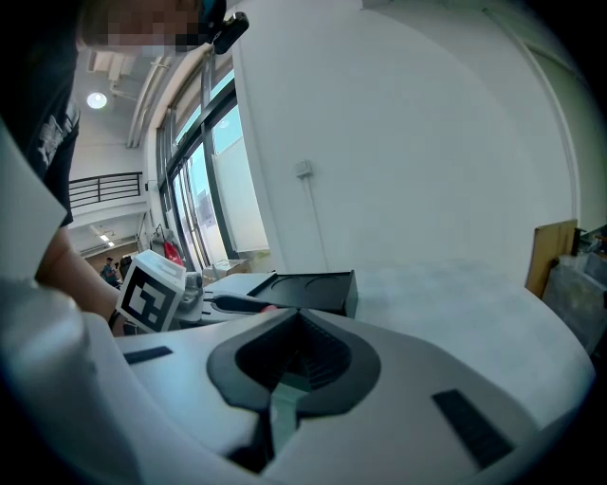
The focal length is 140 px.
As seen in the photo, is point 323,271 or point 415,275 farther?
point 323,271

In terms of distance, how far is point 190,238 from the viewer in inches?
83.51

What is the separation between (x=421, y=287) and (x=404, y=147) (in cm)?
59.0

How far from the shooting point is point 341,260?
2.510 ft

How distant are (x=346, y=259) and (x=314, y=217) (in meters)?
0.29

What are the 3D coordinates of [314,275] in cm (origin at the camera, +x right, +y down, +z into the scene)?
(2.9, 9.3, 37.4)

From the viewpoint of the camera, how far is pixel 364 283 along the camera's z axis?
1.295ft

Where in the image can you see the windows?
(211, 180)

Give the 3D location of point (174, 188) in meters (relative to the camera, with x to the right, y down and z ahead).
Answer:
(-2.428, -0.972, 2.088)

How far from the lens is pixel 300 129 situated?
2.212 ft

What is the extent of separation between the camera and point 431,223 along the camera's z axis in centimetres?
52.3

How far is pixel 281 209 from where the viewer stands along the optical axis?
850mm

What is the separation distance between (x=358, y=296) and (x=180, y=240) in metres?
3.15

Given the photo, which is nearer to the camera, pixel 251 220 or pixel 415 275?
pixel 415 275

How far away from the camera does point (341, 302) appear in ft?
0.79

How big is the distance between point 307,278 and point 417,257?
22.80 inches

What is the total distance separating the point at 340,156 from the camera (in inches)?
24.87

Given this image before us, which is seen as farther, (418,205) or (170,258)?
(170,258)
